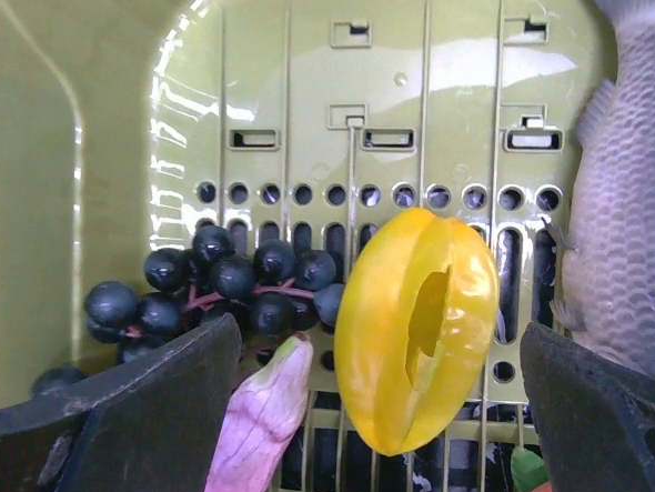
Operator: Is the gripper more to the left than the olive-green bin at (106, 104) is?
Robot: no
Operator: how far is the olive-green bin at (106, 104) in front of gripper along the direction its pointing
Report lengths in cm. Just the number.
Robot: 10.4
